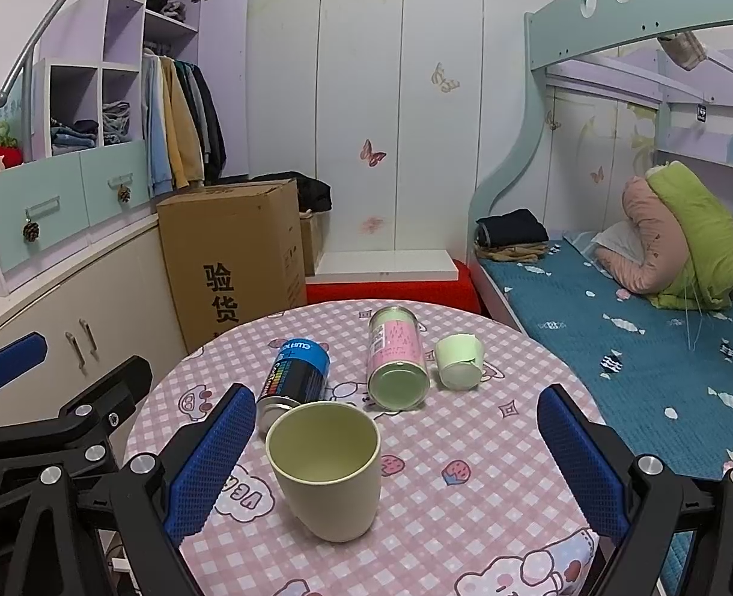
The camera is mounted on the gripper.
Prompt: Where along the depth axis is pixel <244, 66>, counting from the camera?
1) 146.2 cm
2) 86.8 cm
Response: 1) 146.2 cm

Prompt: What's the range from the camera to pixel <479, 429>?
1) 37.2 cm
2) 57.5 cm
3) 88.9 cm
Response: 1) 37.2 cm

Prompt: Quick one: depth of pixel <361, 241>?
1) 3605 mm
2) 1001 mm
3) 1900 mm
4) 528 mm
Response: 3) 1900 mm

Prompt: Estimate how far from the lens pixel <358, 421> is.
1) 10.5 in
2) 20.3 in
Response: 1) 10.5 in

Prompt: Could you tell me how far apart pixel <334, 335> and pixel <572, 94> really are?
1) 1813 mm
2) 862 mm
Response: 1) 1813 mm

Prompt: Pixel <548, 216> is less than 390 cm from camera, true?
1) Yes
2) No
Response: 1) Yes

